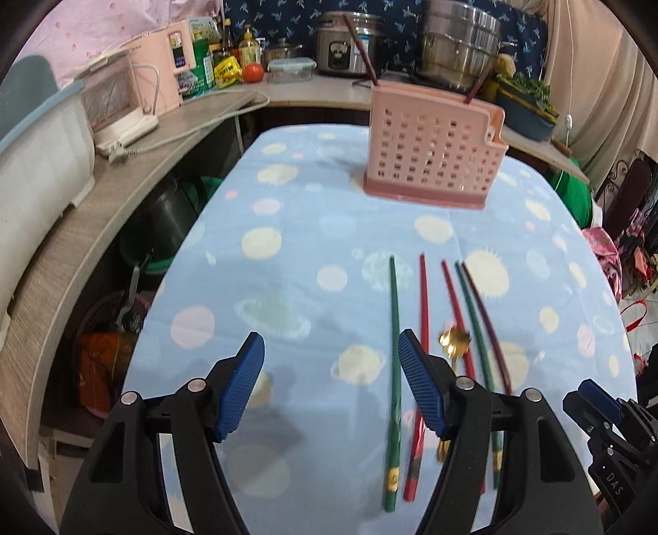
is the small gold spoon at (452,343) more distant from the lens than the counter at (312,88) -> No
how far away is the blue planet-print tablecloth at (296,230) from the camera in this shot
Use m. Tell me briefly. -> 0.28 m.
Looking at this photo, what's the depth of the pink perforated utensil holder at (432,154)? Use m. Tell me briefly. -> That's 0.26 m.
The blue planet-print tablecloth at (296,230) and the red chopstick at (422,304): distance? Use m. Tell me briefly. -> About 0.16 m apart.
